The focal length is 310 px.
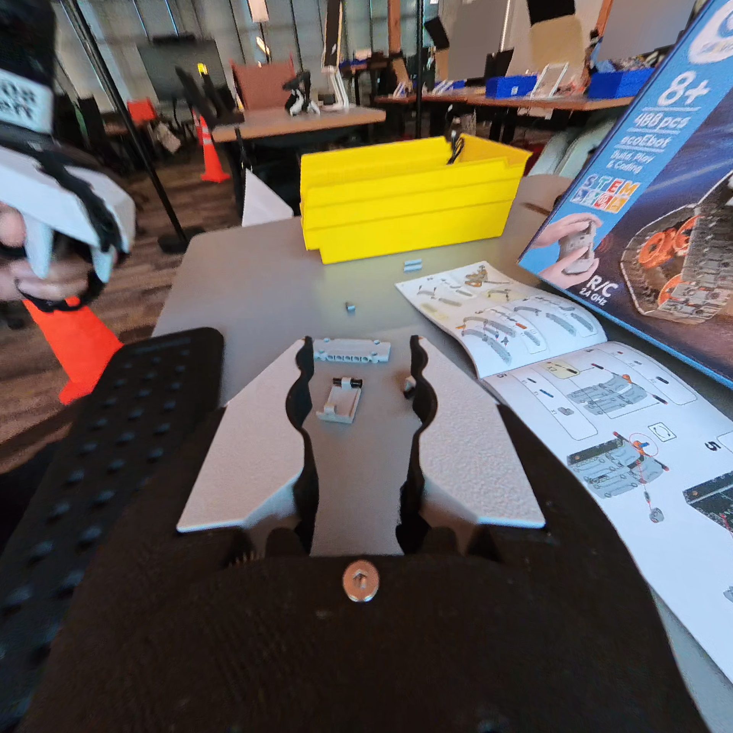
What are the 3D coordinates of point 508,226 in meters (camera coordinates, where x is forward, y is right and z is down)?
(0.477, 0.221, -0.217)

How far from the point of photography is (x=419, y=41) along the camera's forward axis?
2375 millimetres

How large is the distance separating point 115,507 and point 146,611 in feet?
0.549

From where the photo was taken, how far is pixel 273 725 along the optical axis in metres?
0.037

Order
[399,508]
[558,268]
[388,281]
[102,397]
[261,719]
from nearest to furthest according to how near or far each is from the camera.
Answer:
[261,719]
[399,508]
[102,397]
[558,268]
[388,281]

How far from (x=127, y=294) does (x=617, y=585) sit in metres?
2.589

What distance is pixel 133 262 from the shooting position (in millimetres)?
2413

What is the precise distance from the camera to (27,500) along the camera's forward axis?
231 mm

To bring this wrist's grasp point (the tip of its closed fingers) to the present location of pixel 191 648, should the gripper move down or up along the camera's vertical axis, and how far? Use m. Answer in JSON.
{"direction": "down", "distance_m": 0.053}

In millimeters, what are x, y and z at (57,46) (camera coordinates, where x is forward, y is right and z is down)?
(4448, -4465, -4630)

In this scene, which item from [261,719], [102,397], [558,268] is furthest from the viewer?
[558,268]

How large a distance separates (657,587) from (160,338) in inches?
15.32

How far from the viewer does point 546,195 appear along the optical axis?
22.43 inches

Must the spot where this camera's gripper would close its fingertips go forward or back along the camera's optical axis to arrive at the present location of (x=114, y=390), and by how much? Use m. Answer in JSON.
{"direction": "forward", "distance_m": 0.093}

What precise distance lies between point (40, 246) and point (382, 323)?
0.813ft

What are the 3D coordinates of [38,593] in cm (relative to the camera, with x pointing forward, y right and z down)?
(14.5, -15.5, 10.7)

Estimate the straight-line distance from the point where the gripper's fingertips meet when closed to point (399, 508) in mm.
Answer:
103

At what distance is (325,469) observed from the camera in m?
0.203

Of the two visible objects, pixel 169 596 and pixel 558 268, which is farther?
pixel 558 268

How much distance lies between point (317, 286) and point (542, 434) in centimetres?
29.5

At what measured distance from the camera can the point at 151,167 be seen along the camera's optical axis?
2160mm

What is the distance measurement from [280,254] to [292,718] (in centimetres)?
50.3

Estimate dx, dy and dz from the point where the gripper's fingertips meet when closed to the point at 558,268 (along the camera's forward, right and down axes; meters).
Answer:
(0.131, 0.179, -0.078)

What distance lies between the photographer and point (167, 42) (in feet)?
16.275

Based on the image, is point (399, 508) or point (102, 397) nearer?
point (399, 508)

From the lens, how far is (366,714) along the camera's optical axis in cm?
3.8
